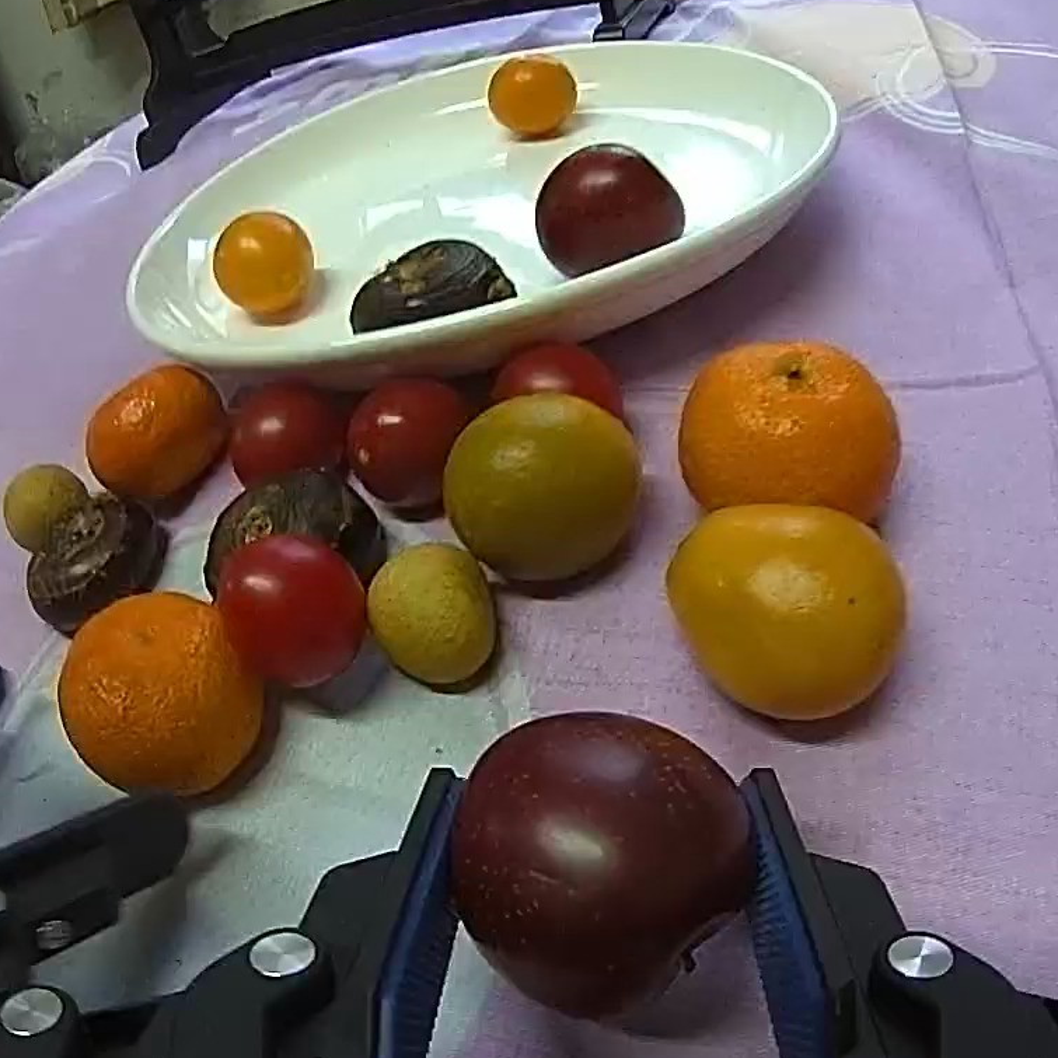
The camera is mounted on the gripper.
The span of the yellow fruit at (782,597) from edge to edge is 39 millimeters.
The segment joining the yellow fruit at (782,597) and the white plate at (401,167) has a length of 302 millimeters.
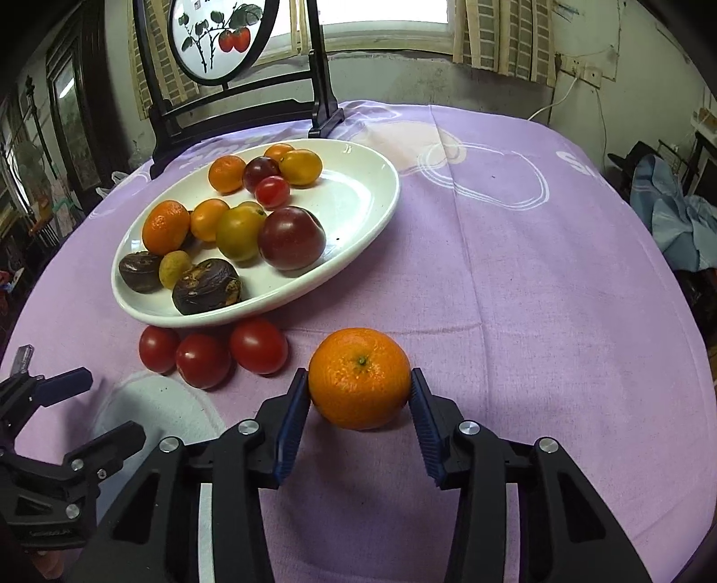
The span of the orange at (359,371) from edge to edge is 41 millimeters.
The segment joining the smooth dark-red round tomato at (257,345) and the white ceramic plate at (352,199) has a length of 149 millimeters.
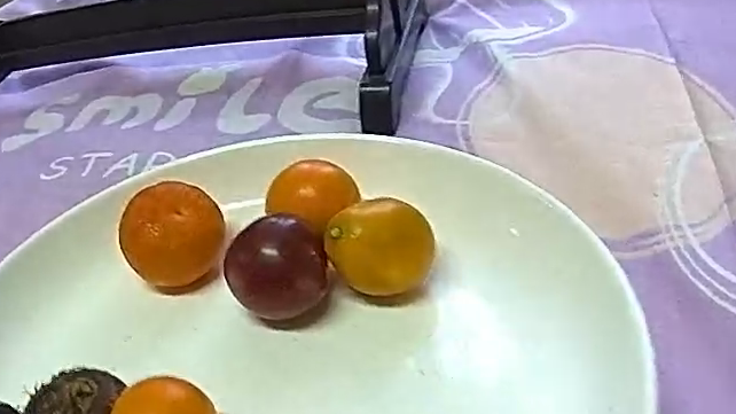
The segment joining the yellow fruit at (377,242) and the white plate at (524,361) has a length of 66 millimeters.
